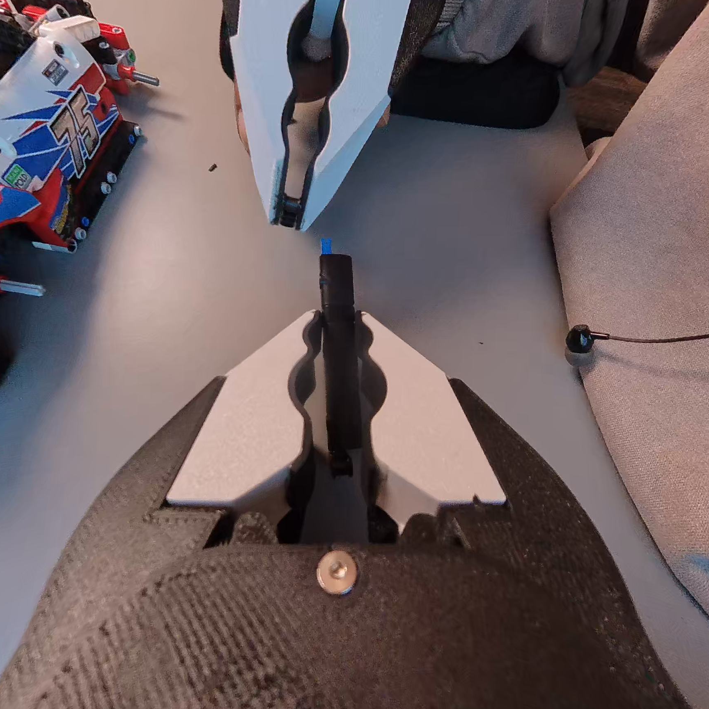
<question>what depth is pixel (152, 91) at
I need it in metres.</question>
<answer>Its depth is about 0.208 m.</answer>
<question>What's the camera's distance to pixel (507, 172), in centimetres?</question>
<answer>Estimated at 24.3 cm.</answer>
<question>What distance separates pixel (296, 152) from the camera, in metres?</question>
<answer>Depth: 0.212 m.</answer>
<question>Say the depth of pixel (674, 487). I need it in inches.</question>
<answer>5.9 in.</answer>
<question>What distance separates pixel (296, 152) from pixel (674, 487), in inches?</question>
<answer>I'd say 10.4 in.</answer>
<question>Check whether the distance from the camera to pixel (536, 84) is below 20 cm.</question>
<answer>no</answer>
